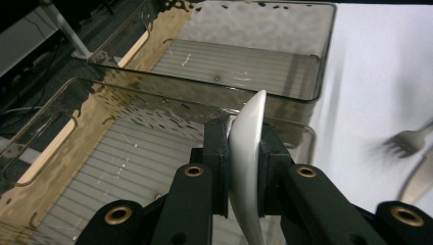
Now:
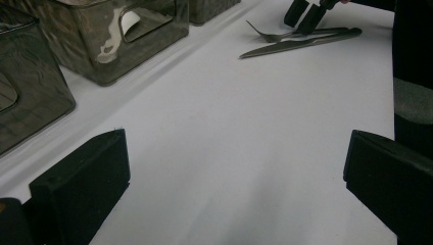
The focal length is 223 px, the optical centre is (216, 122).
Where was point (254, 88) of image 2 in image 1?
out of view
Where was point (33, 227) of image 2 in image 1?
on the gripper
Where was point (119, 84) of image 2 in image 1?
out of view
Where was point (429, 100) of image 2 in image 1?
out of view
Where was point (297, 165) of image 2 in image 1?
out of view
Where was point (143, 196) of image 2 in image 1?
out of view
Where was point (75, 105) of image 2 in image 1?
out of view
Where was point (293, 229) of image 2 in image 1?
out of view
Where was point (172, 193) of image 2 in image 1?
out of view
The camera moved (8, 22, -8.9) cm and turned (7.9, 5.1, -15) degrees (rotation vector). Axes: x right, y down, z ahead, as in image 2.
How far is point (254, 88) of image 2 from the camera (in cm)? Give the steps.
Same point in image 1: out of view, so can't triangulate
Depth by eye ≈ 24.2 cm
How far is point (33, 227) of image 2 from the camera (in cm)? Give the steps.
Same point in image 1: it moves with the camera, so can't triangulate
Depth by eye ≈ 5.2 cm
